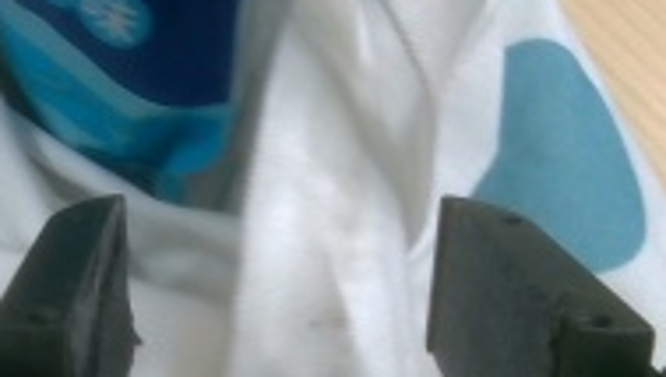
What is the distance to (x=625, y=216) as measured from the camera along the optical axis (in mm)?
241

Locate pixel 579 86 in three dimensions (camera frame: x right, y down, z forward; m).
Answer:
(0.077, -0.032, 0.258)

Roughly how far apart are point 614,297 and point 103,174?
0.16 m

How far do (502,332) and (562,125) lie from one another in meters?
0.17

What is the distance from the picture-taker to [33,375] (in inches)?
2.68

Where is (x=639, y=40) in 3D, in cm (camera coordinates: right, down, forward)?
(10.8, -5.3, 29.5)

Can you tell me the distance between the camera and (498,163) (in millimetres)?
243

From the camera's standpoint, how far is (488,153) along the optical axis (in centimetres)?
24.4

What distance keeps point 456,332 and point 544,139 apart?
0.16 metres

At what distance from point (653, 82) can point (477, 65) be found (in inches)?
2.86

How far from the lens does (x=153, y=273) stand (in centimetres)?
21.4

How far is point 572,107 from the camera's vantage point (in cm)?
25.4

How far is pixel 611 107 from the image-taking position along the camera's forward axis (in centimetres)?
26.5

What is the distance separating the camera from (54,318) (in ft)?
0.23

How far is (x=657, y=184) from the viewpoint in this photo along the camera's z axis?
257 mm

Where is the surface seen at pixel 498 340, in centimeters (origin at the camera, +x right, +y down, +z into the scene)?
(1.8, 1.7, 8.8)

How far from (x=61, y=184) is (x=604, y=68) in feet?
0.62
